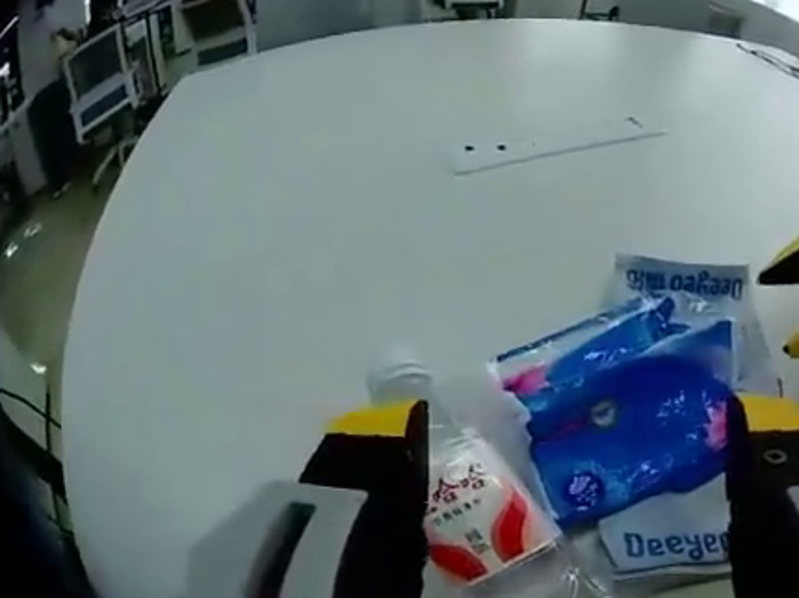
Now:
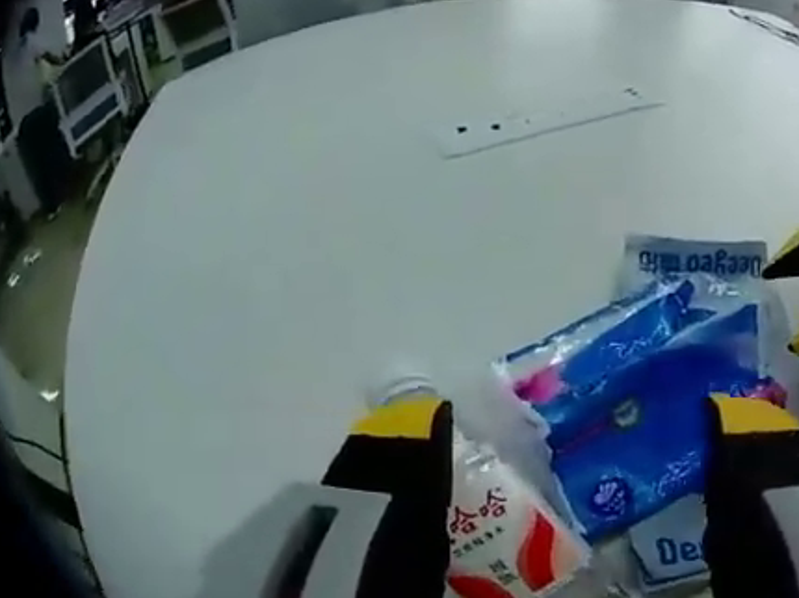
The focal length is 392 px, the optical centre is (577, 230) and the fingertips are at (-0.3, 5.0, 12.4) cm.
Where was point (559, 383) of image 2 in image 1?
[544, 382]
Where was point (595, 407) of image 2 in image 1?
[574, 402]
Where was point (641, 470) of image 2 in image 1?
[615, 467]
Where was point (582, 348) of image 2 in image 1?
[567, 353]
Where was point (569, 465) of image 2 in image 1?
[547, 454]
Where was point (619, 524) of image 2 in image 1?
[590, 515]
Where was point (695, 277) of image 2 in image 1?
[677, 295]
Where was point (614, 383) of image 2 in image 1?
[594, 383]
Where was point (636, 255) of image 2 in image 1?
[624, 273]
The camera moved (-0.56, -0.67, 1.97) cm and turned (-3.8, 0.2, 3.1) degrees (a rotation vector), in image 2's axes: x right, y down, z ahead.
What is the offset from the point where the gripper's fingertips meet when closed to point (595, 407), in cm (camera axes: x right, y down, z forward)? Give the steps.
Match in image 1: (574, 402)
Lens distortion: small
Corrected for the turn = (574, 402) rotated by (3.8, -0.2, -3.1) degrees = (581, 372)
Shift in y = 372 - 407 = -35 px
Pixels from centre = 372 - 230 = 142 px
Depth = (focal length * move down - pixels from centre * move ahead) / shift = (392 * (-0.67) - 142 * 1.97) / (-35) = (-262.64 - 279.74) / (-35) = -542.38 / (-35) = 15.5 cm
Right of the camera ~ 0.7 cm
Down from the camera ~ 7.6 cm
Offset = (right, down, depth) - fingertips = (0.7, 7.6, 15.5) - (-0.3, 5.0, 12.4) = (1.0, 2.6, 3.1) cm
If I closed now, would that point be between the fingertips? no
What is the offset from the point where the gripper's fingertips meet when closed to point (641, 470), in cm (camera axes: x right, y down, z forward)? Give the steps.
Match in image 1: (615, 467)
Lens distortion: too large to triangulate
Estimated depth ~ 15.1 cm
Right of the camera ~ 2.9 cm
Down from the camera ~ 10.8 cm
Offset = (right, down, depth) - fingertips = (2.9, 10.8, 15.1) - (-0.3, 5.0, 12.4) = (3.2, 5.8, 2.7) cm
If I closed now, would that point be between the fingertips? no
